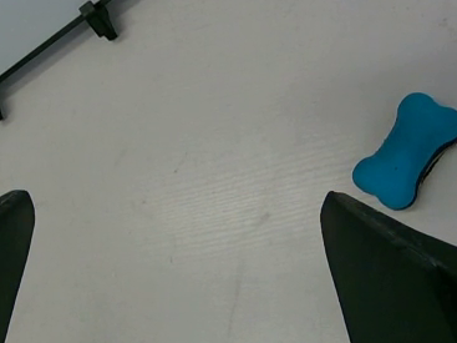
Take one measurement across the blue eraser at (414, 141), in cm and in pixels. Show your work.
Real span ≈ 6.7 cm
Endpoints: (376, 197), (440, 105)
Span in the image = √((440 - 376)² + (197 - 105)²) = 112 px
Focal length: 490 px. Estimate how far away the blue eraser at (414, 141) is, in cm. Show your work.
Distance from the camera = focal length · real span / span in the image = 490 · 6.7 / 112 = 29.3 cm
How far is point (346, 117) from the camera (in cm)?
33.9
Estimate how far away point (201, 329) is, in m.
0.355
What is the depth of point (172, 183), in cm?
38.8
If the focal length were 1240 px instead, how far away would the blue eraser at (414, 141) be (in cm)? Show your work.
Distance from the camera = focal length · real span / span in the image = 1240 · 6.7 / 112 = 74.2 cm
